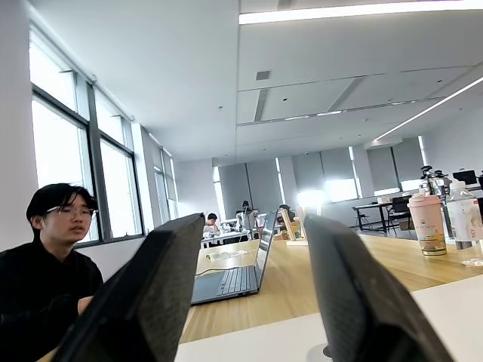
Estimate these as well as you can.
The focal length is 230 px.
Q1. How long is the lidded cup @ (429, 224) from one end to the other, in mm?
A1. close to 161 mm

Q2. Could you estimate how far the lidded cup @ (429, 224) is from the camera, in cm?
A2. 58.8 cm or so.

